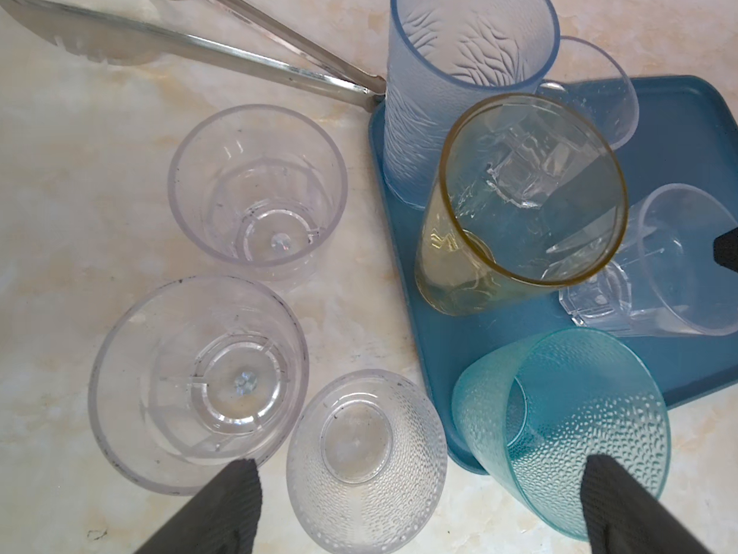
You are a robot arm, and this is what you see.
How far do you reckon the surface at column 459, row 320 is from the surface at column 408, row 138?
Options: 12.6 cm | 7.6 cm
12.6 cm
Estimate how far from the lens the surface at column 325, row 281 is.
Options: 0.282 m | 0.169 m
0.282 m
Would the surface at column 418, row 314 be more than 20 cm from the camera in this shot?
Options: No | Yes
Yes
